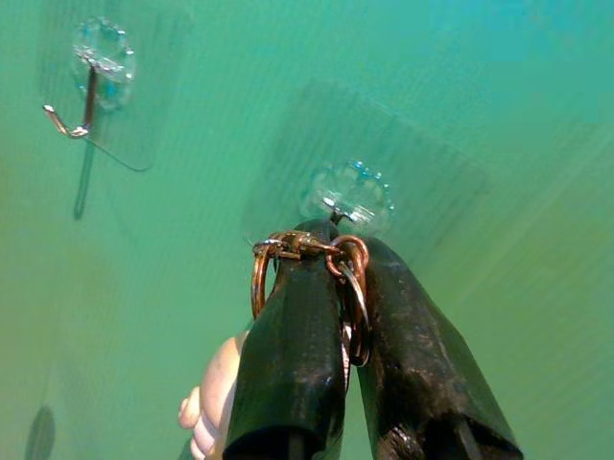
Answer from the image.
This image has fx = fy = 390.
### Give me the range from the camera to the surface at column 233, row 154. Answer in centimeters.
13.6 centimeters.

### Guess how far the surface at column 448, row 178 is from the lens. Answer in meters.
0.104 meters.

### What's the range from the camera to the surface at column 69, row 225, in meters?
0.196 meters.

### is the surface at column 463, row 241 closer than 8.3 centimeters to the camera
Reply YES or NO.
NO.

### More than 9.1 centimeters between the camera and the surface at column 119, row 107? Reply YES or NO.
YES.

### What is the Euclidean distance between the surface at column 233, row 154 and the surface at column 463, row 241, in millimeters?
81 millimeters.

